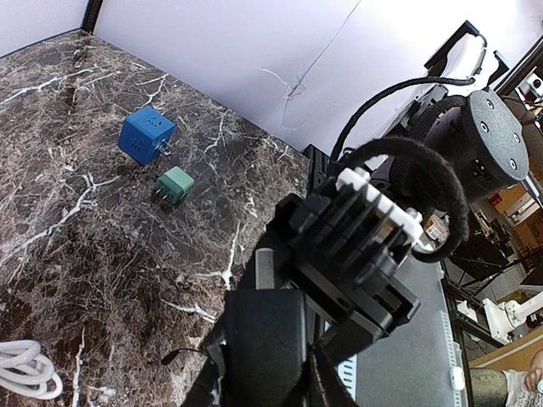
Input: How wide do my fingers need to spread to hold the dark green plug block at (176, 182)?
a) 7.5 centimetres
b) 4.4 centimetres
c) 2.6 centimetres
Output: b)
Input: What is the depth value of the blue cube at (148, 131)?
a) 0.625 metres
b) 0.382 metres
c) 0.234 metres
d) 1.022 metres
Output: b)
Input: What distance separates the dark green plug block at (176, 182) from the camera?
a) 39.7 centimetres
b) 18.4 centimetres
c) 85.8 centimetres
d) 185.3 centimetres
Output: a)
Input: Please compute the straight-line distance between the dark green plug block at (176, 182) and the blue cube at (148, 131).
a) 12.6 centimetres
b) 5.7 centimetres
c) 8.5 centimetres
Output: c)
